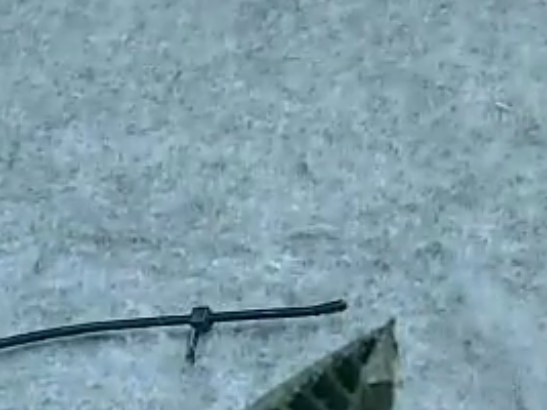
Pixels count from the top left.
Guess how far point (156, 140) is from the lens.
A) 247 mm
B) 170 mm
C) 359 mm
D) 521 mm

A

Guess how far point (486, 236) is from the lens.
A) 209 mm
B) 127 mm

A

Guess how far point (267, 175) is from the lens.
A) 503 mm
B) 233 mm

B

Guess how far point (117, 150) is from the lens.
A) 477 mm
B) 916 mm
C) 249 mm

C

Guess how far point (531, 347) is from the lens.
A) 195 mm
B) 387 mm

A

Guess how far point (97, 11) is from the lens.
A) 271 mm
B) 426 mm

A

